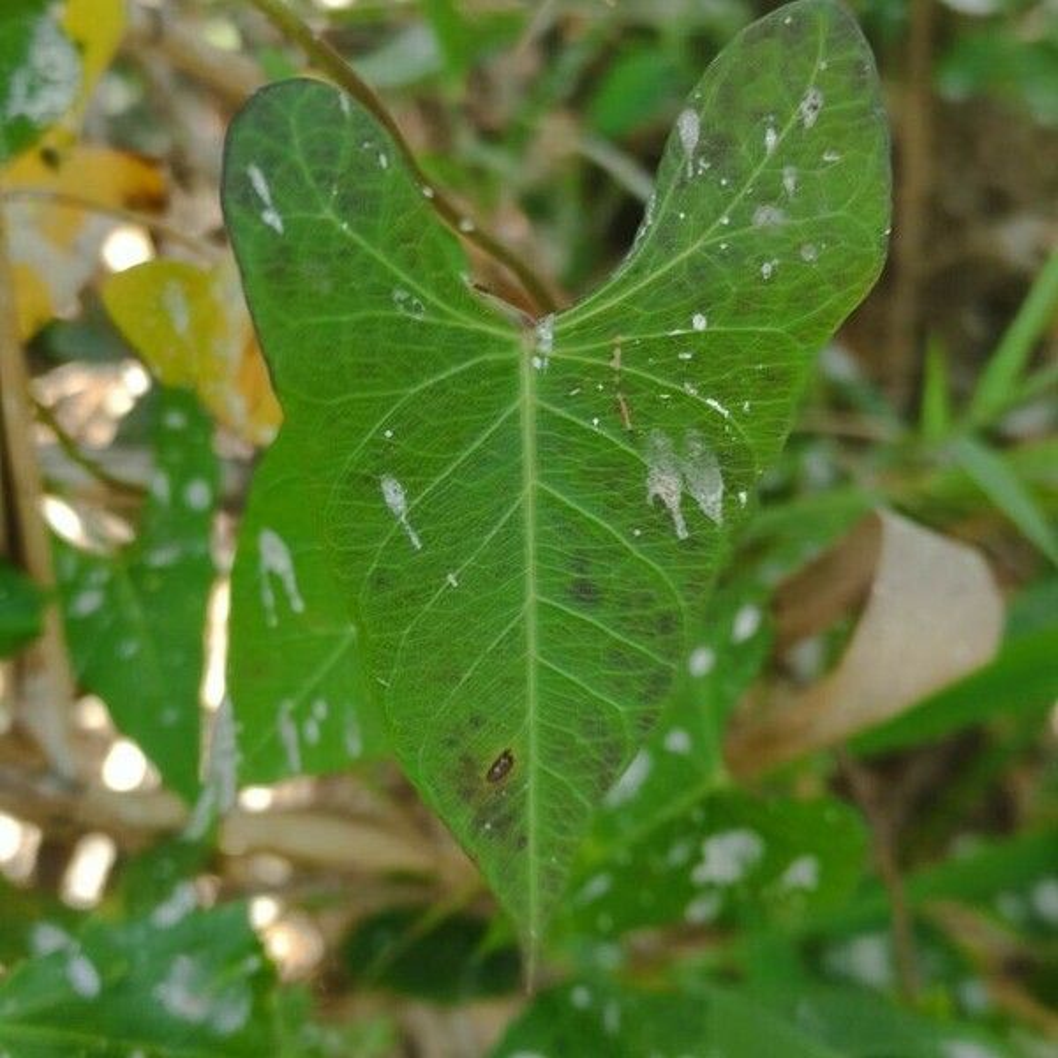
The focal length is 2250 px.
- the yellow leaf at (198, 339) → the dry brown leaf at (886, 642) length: 103 mm
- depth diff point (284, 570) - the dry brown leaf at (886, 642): -47 mm
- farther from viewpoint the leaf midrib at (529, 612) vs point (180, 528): point (180, 528)
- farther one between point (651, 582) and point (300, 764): point (300, 764)
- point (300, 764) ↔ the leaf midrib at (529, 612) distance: 54 mm
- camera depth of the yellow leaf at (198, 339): 293 mm
